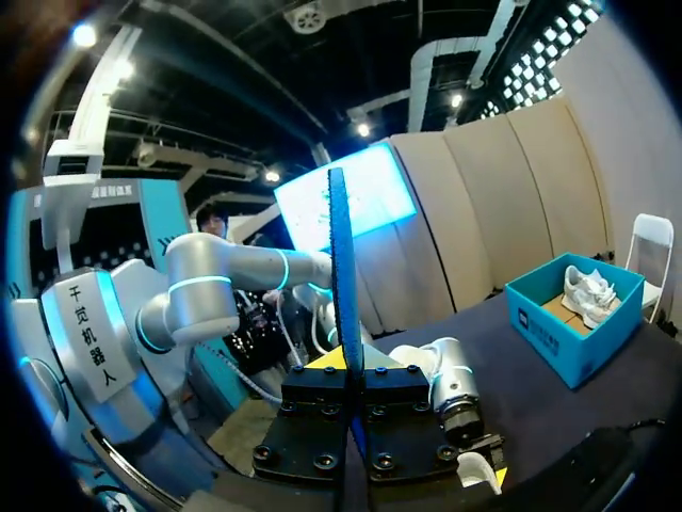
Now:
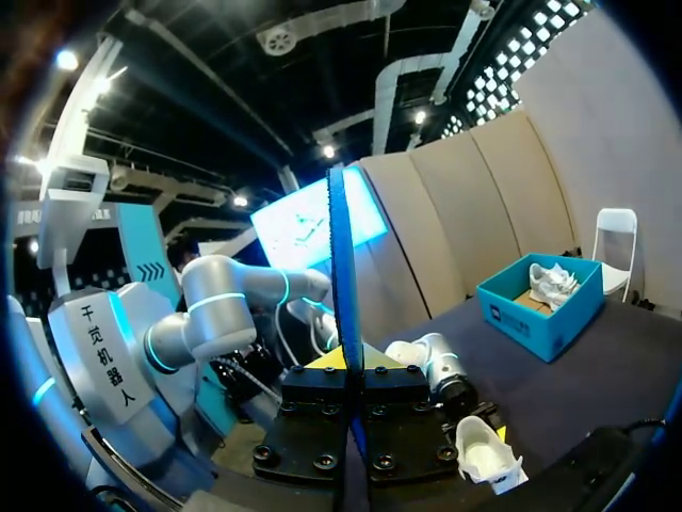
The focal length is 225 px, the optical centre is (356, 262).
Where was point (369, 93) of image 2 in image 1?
[404, 73]
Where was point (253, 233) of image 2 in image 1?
[276, 208]
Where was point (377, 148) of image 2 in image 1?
[413, 129]
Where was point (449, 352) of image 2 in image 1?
[462, 364]
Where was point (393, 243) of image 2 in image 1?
[422, 226]
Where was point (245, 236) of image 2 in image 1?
[270, 211]
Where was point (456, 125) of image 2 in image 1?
[493, 111]
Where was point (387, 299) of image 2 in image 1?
[412, 284]
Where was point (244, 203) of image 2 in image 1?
[276, 178]
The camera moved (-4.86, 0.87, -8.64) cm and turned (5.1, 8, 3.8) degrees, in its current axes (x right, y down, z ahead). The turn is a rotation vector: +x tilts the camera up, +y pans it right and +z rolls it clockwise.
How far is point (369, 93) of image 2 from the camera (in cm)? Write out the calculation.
In image 1: (404, 73)
Lens distortion: too large to triangulate
Depth ≈ 386.3 cm
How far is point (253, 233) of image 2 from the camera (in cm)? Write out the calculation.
In image 1: (276, 208)
Lens distortion: too large to triangulate
Depth ≈ 230.1 cm
